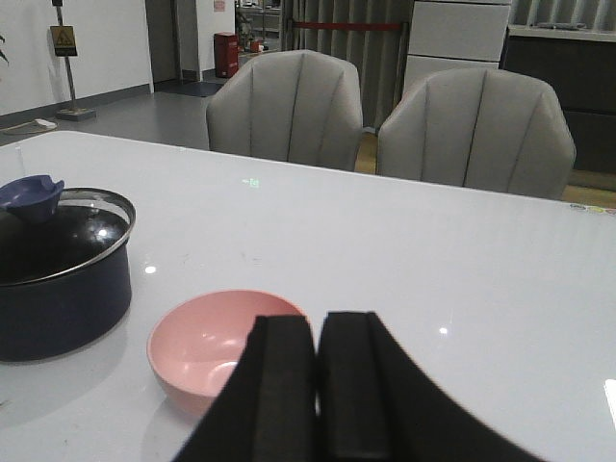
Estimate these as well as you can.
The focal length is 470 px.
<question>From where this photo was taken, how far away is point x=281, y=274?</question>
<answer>0.595 meters.</answer>
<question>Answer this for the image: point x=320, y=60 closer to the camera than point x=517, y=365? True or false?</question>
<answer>False.</answer>
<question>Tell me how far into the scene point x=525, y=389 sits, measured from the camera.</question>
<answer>0.435 meters.</answer>
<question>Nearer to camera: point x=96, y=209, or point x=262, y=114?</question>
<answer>Point x=96, y=209.</answer>
